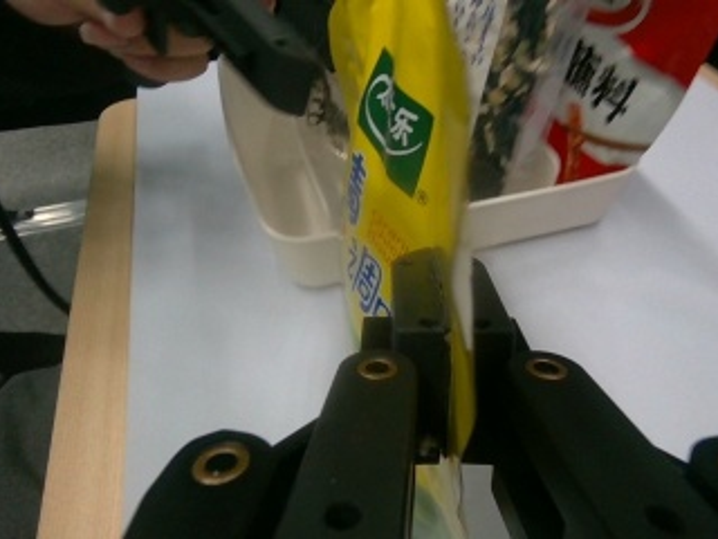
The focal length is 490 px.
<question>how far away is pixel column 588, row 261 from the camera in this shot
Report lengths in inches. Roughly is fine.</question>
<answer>12 in</answer>
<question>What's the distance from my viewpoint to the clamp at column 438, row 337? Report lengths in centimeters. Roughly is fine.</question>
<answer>7 cm</answer>
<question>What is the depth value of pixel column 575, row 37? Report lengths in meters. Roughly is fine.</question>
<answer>0.22 m</answer>
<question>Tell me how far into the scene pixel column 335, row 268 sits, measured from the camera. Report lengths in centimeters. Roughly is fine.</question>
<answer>27 cm</answer>
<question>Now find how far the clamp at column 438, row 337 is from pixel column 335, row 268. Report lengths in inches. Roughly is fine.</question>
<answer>8 in</answer>
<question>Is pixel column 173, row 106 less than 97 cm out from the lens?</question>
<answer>Yes</answer>
